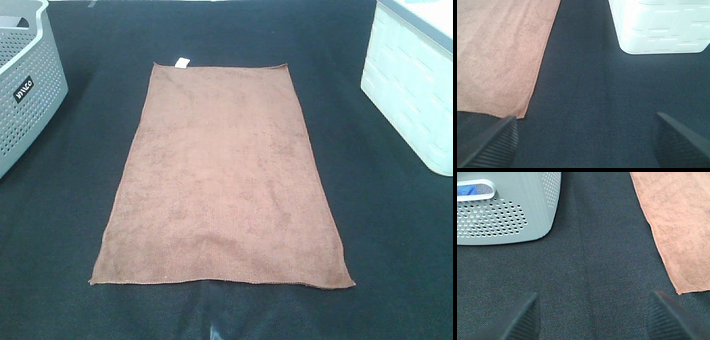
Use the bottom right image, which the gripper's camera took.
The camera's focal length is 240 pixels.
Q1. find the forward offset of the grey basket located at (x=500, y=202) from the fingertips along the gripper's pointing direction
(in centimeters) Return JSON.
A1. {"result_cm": 27.3}

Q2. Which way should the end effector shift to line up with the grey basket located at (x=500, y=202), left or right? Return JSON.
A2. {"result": "left"}

